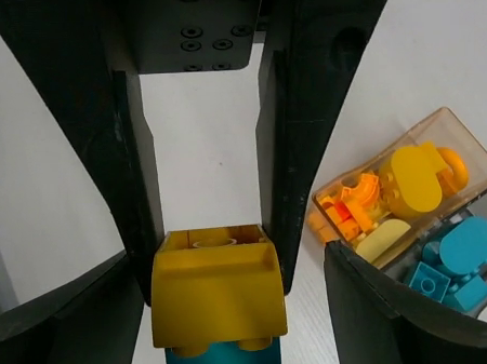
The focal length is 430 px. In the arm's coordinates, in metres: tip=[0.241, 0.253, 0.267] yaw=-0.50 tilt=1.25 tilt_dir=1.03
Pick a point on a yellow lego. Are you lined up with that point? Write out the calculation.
Yellow lego: at (216, 275)
Going straight down, the gripper lands at: (236, 252)
Offset right in the picture ≈ -0.008 m
Offset up in the picture ≈ -0.016 m
Picture right, in the arm's axes = (cos(yaw), sin(yaw)) = (cos(-0.50), sin(-0.50)) = (0.878, -0.479)
Picture up, in the arm's axes = (-sin(yaw), cos(yaw)) = (0.479, 0.878)
Move = offset right × picture right + offset up × picture up = -0.008 × (0.878, -0.479) + (-0.016) × (0.479, 0.878) = (-0.015, -0.010) m
Goal = tip + move = (0.241, 0.253) + (-0.015, -0.010) = (0.226, 0.243) m
Length of the move = √((-0.015)² + (-0.010)²) = 0.018 m
Lined up (within 0.02 m)? 0.018 < 0.02, so yes
